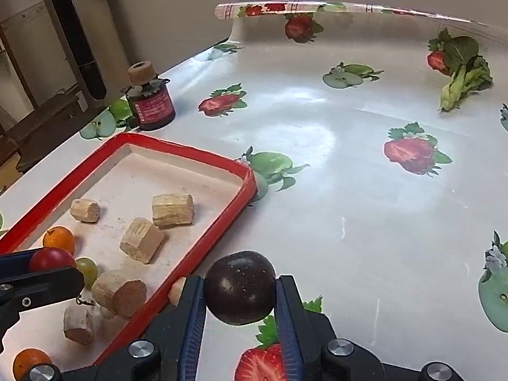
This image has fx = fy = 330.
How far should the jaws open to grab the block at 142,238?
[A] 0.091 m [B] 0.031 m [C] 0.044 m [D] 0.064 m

[B]

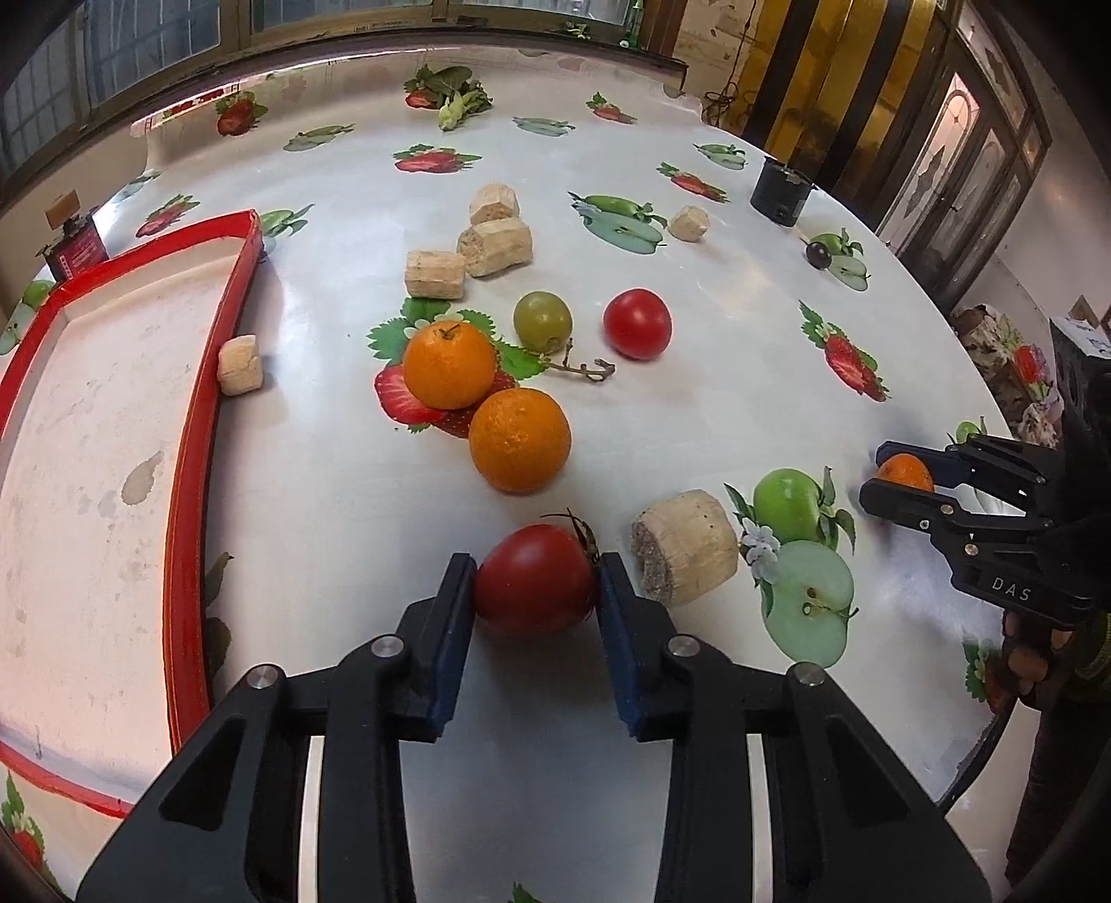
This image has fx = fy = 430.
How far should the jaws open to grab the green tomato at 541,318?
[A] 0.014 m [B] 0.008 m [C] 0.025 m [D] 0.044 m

[C]

